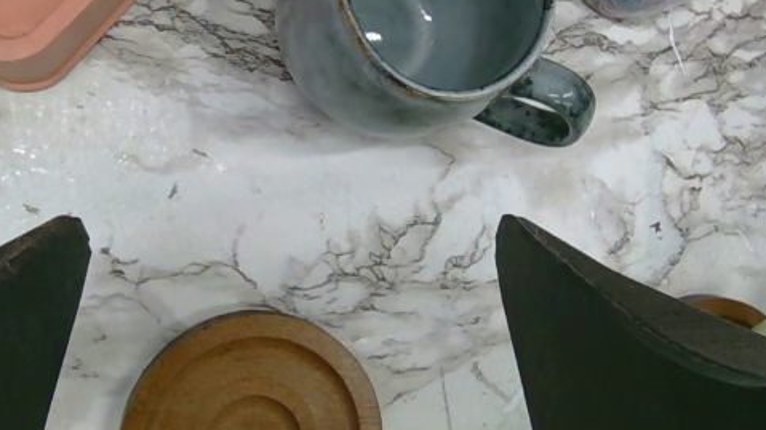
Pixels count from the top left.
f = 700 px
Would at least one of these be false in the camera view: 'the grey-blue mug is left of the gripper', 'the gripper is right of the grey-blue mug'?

yes

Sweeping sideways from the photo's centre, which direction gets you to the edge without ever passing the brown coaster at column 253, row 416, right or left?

right

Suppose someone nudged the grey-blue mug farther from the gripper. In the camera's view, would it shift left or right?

right

